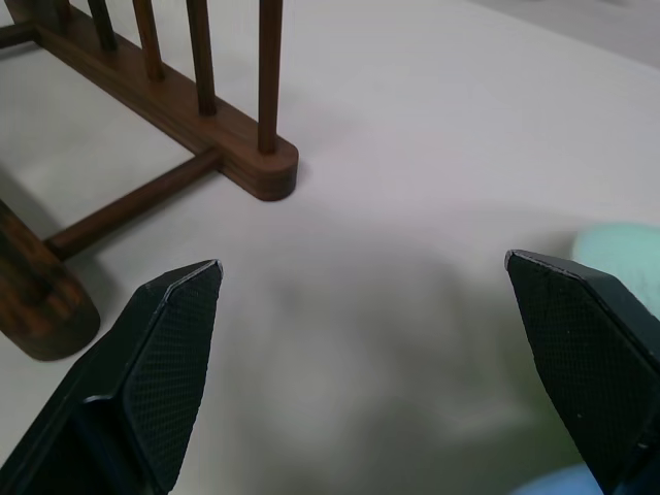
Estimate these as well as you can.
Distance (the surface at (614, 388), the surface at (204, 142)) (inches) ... 7
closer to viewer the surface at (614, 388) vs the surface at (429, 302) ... surface at (614, 388)
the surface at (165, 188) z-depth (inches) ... 7
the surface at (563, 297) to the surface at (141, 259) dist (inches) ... 6
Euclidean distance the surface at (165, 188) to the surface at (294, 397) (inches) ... 4
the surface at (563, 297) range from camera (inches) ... 3
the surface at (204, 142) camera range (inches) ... 8
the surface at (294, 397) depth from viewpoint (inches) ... 5
